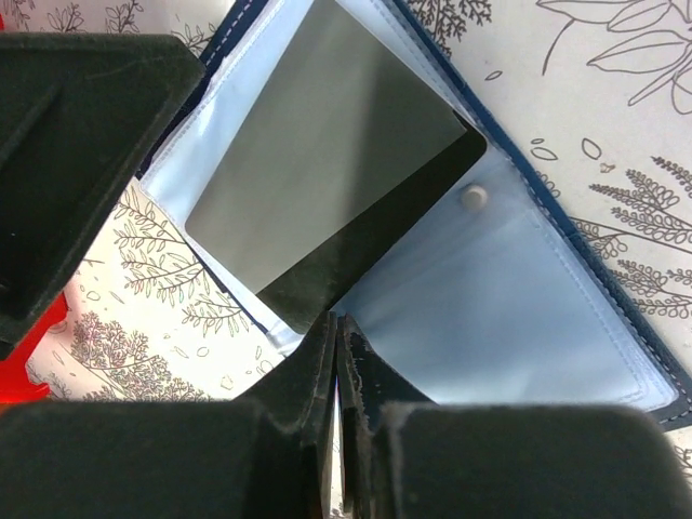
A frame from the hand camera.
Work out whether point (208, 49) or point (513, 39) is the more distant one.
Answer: Point (208, 49).
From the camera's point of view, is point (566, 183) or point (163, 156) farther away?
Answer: Point (163, 156).
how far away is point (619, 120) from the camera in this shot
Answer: 0.106 metres.
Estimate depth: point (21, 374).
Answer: 0.212 metres.
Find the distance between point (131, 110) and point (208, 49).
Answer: 0.037 metres.
